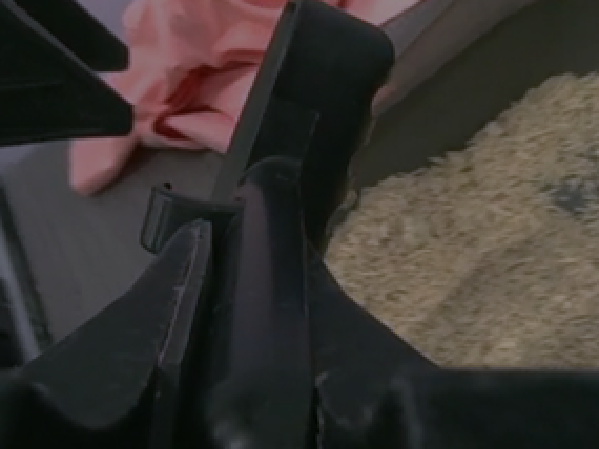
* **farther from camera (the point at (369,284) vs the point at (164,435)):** The point at (369,284)
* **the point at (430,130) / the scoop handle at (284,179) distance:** 11 in
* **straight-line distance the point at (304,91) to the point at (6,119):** 7 in
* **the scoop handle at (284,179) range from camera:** 7 in
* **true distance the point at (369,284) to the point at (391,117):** 3 in
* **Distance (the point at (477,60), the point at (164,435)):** 15 in
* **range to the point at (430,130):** 17 in
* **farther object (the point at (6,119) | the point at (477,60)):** The point at (477,60)
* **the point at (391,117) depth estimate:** 17 in
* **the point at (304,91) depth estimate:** 7 in
